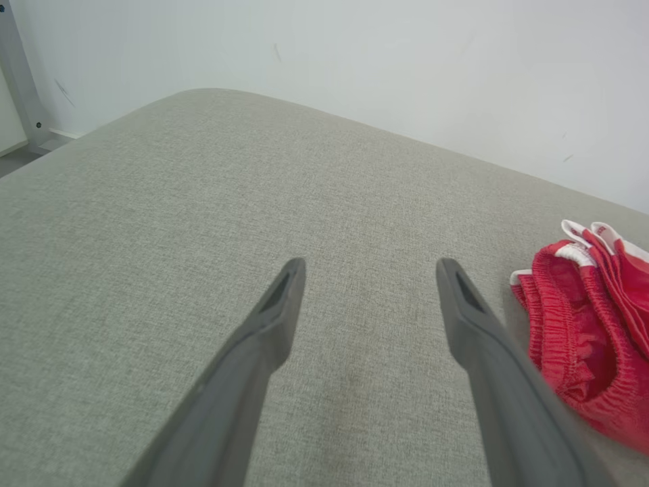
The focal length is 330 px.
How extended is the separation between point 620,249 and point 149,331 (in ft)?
0.89

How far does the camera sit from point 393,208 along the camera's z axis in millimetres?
274

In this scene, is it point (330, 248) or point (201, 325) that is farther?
point (330, 248)

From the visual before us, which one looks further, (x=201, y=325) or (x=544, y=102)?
(x=544, y=102)

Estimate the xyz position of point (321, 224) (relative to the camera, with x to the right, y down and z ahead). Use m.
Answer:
(-0.002, -0.015, 0.248)

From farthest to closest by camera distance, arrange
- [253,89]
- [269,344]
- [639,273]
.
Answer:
[253,89], [639,273], [269,344]

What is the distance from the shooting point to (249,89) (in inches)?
24.65

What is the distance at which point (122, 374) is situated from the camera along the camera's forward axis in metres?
0.17

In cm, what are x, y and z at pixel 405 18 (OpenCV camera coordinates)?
(12.8, -35.9, 49.6)

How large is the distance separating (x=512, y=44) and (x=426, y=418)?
1.880ft

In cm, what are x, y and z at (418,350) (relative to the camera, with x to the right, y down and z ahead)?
(5.4, 6.2, 18.8)

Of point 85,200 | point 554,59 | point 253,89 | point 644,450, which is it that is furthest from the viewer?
point 253,89

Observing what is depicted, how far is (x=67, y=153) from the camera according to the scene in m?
0.30

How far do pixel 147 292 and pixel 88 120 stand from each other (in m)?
0.74

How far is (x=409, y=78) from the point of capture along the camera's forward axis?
1.794 ft

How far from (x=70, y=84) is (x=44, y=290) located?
0.72 metres

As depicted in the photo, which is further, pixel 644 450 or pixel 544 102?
pixel 544 102

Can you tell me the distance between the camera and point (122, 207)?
24.3cm

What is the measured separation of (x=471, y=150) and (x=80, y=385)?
63.2 cm

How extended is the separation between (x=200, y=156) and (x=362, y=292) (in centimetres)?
19.3

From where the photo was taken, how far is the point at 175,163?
289 mm

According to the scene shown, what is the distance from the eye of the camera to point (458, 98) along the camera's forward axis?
0.55 m

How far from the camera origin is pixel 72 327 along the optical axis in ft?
0.59
